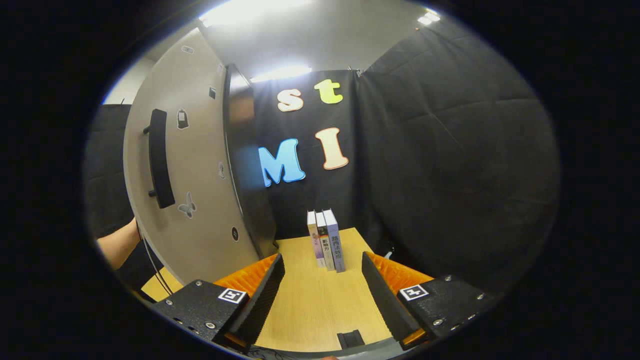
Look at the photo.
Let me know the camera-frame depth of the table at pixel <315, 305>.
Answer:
About 349 mm.
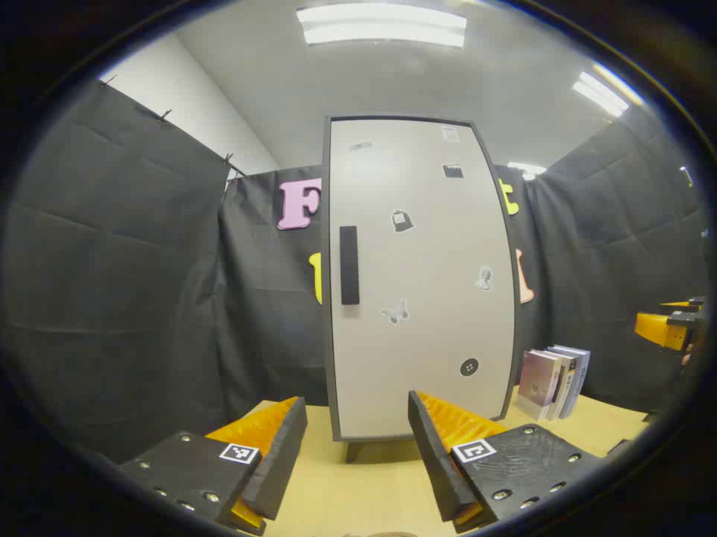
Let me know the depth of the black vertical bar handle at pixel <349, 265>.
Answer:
About 428 mm.
